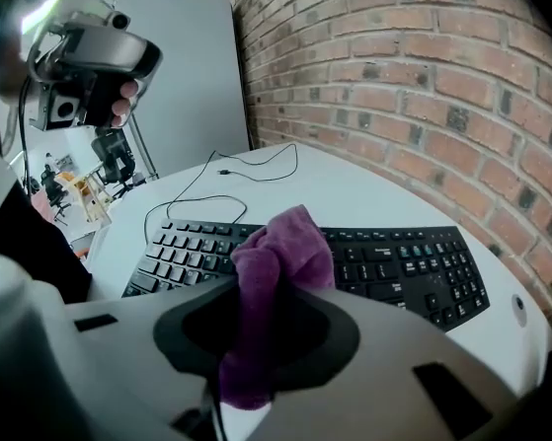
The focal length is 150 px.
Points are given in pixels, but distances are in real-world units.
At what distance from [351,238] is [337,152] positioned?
0.341 meters

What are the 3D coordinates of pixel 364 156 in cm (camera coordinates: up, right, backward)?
(15.8, 23.0, -33.2)

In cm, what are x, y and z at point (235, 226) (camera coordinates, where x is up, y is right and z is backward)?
(-0.8, -4.9, -17.5)

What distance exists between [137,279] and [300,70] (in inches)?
24.51

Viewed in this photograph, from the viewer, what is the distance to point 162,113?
0.418m

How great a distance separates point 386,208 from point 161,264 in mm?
342

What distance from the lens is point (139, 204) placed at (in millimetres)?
268

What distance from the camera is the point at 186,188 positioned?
30.6 cm

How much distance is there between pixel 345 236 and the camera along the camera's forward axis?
15.8 cm

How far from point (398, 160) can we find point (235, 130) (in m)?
0.669

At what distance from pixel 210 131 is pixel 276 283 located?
0.720 meters

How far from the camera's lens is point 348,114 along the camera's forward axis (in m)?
0.309

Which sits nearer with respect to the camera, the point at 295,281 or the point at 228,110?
the point at 295,281

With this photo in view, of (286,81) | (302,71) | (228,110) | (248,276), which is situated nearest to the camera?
(248,276)

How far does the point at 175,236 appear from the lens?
162mm

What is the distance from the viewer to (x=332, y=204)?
24.6cm

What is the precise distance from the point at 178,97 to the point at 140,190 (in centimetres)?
43.8

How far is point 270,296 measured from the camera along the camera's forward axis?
9.4 centimetres

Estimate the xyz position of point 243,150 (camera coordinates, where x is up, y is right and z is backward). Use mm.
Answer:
(368, -168, -714)

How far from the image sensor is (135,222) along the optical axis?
226 millimetres

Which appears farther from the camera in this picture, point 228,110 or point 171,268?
point 228,110

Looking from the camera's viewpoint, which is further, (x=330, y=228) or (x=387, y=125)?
(x=387, y=125)

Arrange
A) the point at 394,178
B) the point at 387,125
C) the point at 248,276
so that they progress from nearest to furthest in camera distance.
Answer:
the point at 248,276, the point at 387,125, the point at 394,178
